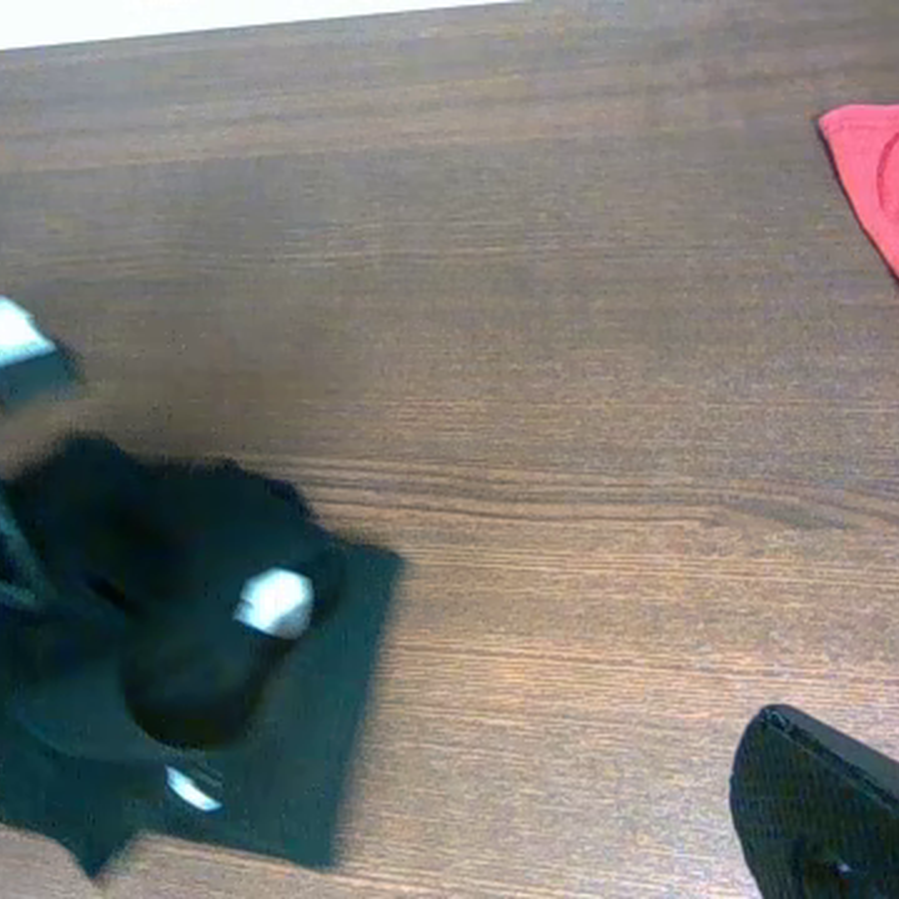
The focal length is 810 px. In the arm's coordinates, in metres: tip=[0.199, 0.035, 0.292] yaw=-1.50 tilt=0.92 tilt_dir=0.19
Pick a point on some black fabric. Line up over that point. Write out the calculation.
Black fabric: pixel (133, 690)
Spot straight below the gripper: (464, 836)
Gap right in the image ≈ -0.152 m
Gap up in the image ≈ 0.062 m
Image right, in the arm's axes = (cos(yaw), sin(yaw)) = (cos(-1.50), sin(-1.50)) = (0.071, -0.997)
Image up, in the arm's axes = (-sin(yaw), cos(yaw)) = (0.997, 0.071)
Move = gap right × image right + gap up × image up = -0.152 × (0.071, -0.997) + 0.062 × (0.997, 0.071) = (0.051, 0.156) m
New position = tip + move = (0.199, 0.035) + (0.051, 0.156) = (0.250, 0.191) m
Distance to move = √(0.051² + 0.156²) = 0.164 m
Lined up already (within 0.02 m)? 0.164 ≥ 0.02, so no
